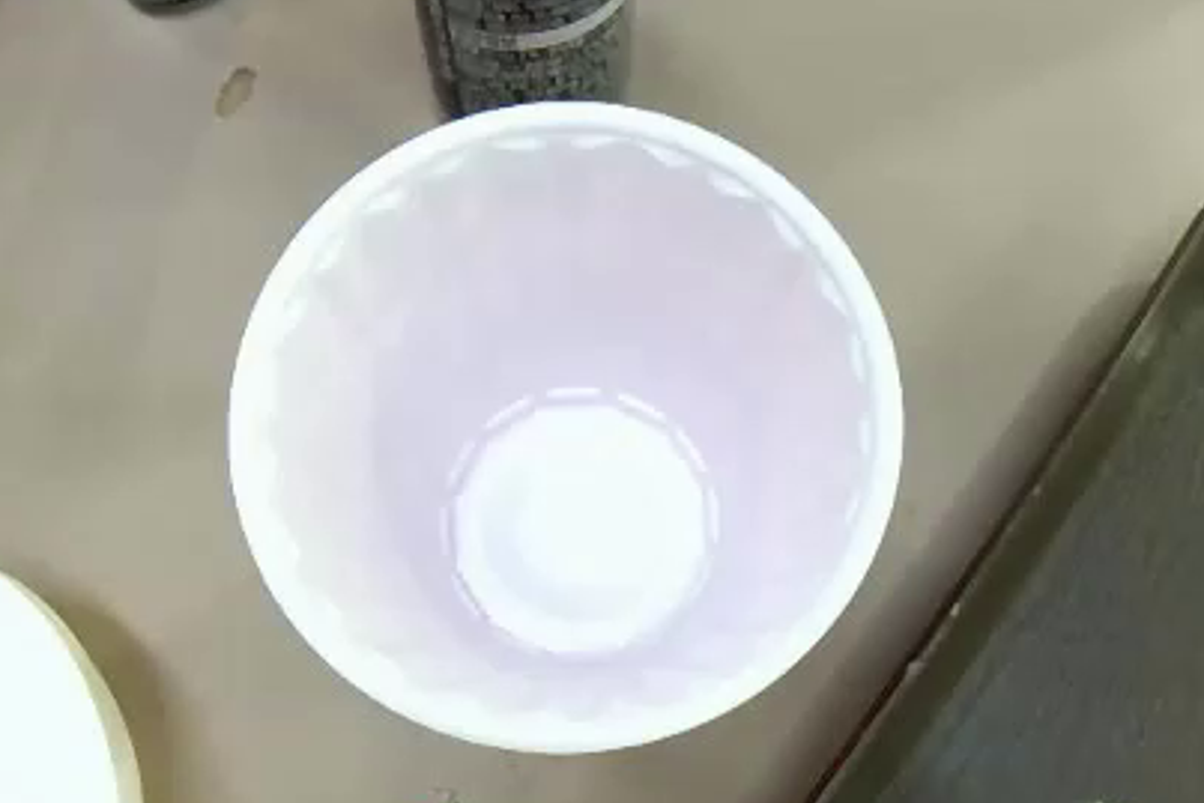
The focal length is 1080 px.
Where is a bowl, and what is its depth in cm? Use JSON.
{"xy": [569, 416], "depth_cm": 24.7}
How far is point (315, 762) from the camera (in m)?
0.23
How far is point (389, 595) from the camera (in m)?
0.18
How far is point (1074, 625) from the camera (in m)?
0.26
